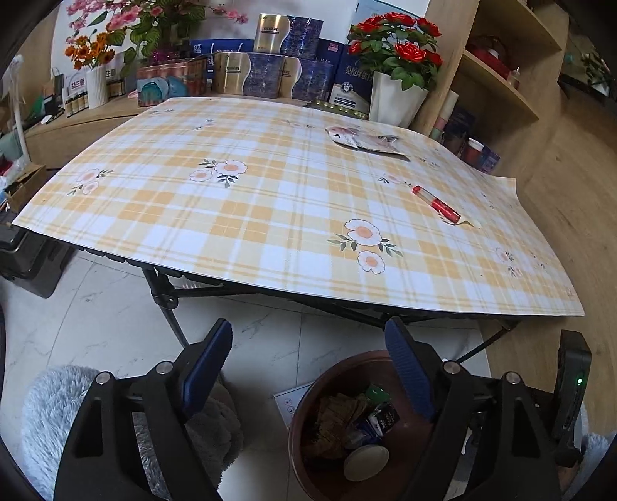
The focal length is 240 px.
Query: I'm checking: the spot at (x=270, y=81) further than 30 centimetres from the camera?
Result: yes
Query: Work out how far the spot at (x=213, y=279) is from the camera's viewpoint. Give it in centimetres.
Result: Somewhere near 16.3 centimetres.
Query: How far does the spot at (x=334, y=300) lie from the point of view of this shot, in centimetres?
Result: The depth is 17.6 centimetres.
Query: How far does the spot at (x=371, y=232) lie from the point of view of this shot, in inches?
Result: It's 9.3 inches away.
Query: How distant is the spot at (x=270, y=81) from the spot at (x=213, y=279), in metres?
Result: approx 0.760 metres
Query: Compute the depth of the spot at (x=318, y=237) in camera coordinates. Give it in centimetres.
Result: It's 21.2 centimetres away.
